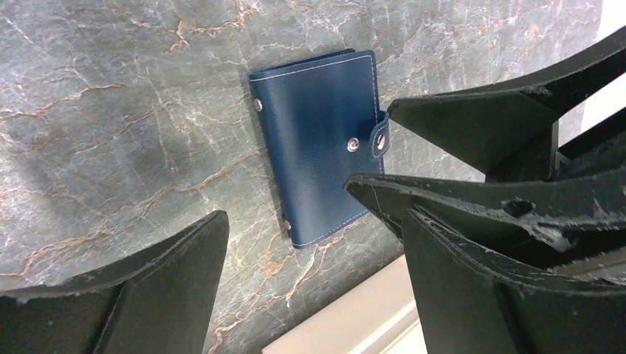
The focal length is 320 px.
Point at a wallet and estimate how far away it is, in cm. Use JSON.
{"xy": [325, 122], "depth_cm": 17.7}
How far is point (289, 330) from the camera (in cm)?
21.8
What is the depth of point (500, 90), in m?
0.171
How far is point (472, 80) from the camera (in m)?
0.297
